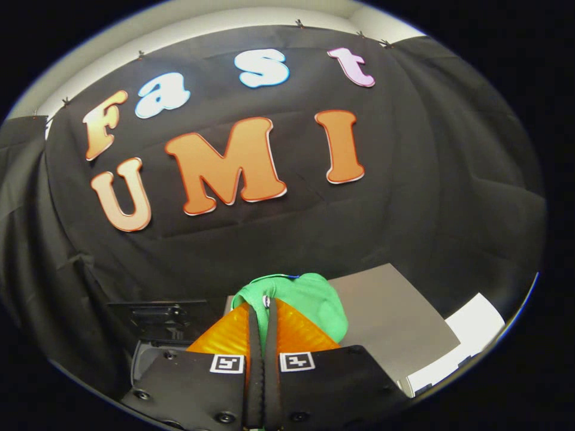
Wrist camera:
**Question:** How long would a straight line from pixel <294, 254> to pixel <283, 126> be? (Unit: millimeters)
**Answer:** 549 millimeters

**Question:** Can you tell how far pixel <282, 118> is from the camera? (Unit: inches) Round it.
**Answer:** 23 inches

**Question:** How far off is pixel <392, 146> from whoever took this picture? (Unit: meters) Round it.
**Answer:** 0.68 meters

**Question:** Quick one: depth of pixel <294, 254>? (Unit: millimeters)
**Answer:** 743 millimeters

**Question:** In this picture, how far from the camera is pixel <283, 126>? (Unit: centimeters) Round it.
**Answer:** 60 centimeters

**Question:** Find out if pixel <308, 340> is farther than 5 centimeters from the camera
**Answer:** yes

